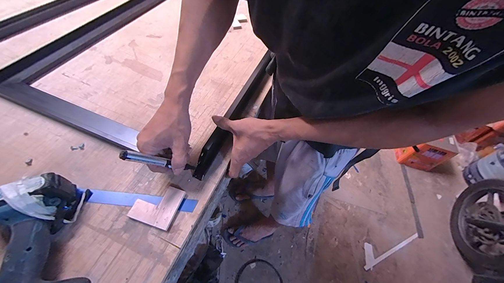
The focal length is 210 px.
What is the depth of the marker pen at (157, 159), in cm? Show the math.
Edges: (119, 154), (196, 167)
Actual span across the line of sight ~ 13.5 cm
Apparent span = sqrt((196 - 119)**2 + (167 - 154)**2) = 78 px
Depth = focal length * actual span / apparent span = 210 * 13.5 / 78 = 36.3 cm
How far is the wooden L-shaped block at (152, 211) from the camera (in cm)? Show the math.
Edges: (170, 185), (150, 225)
Actual span across the line of sight ~ 8.0 cm
Apparent span = sqrt((170 - 150)**2 + (225 - 185)**2) = 45 px
Depth = focal length * actual span / apparent span = 210 * 8.0 / 45 = 37.3 cm
